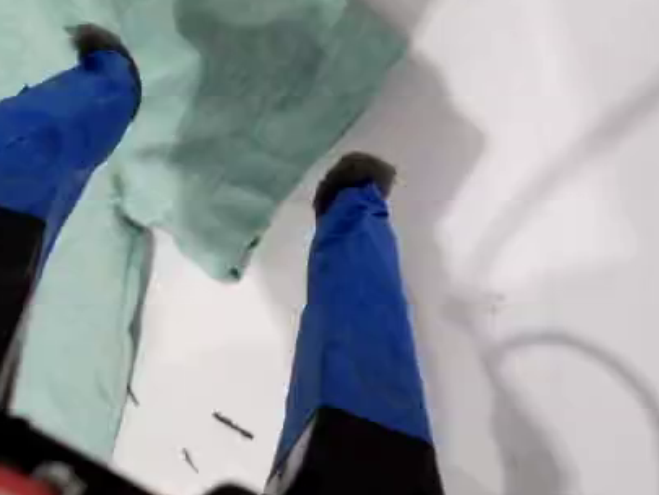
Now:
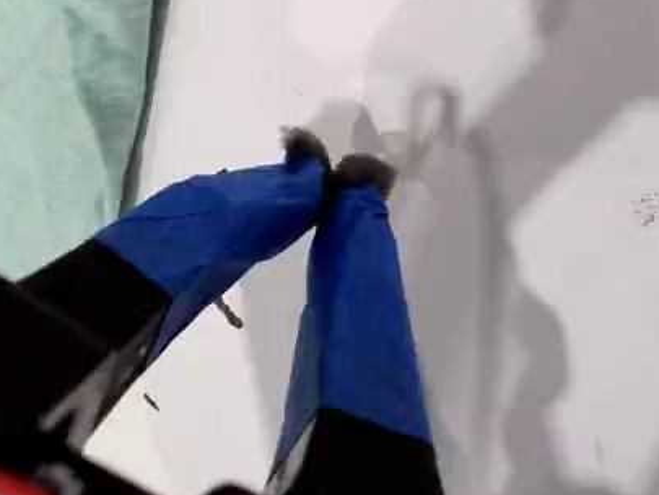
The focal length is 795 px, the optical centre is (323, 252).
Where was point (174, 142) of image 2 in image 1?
[162, 320]
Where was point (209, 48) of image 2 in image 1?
[163, 253]
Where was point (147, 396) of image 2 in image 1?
out of view
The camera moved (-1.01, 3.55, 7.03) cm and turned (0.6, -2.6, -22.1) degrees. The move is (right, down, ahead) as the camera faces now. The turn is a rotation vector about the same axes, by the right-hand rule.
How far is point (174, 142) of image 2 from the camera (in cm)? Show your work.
In image 1: (162, 320)
Lens distortion: small
With the camera's turn undone = (162, 320) rotated by (-0.6, 2.6, 22.1) degrees = (183, 269)
Parallax in y = 269 − 142 = 127 px
Pixels from centre = 269 − 252 = 17 px
Depth = (focal length × move down − pixels from centre × move ahead) / parallax = (795 × 3.55 − 17 × 7.03) / 127 = (2822.25 − 119.51) / 127 = 2702.74 / 127 = 21.3 cm
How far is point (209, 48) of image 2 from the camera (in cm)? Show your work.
In image 1: (163, 253)
Lens distortion: small
With the camera's turn undone = (163, 253) rotated by (-0.6, 2.6, 22.1) degrees = (209, 208)
Parallax in y = 208 − 48 = 160 px
Pixels from centre = 208 − 252 = -44 px
Depth = (focal length × move down − pixels from centre × move ahead) / parallax = (795 × 3.55 − (-44) × 7.03) / 160 = (2822.25 − (-309.32)) / 160 = 3131.57 / 160 = 19.6 cm
